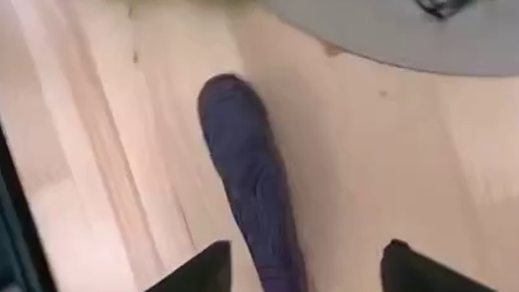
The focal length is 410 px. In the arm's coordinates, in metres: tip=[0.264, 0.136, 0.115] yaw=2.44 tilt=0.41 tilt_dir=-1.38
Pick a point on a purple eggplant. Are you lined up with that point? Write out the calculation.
Purple eggplant: pixel (244, 156)
Where the gripper would land: (365, 200)
Error right in the picture ~ -0.057 m
Error up in the picture ~ 0.025 m
Picture right, in the arm's axes = (cos(yaw), sin(yaw)) = (cos(2.44), sin(2.44)) = (-0.764, 0.645)
Picture up, in the arm's axes = (-sin(yaw), cos(yaw)) = (-0.645, -0.764)
Move = error right * picture right + error up * picture up = -0.057 * (-0.764, 0.645) + 0.025 * (-0.645, -0.764) = (0.027, -0.056) m
Goal = tip + move = (0.264, 0.136) + (0.027, -0.056) = (0.291, 0.080) m
Length of the move = sqrt(0.027**2 + (-0.056)**2) = 0.062 m
Lined up (within 0.02 m)? 0.062 >= 0.02, so no
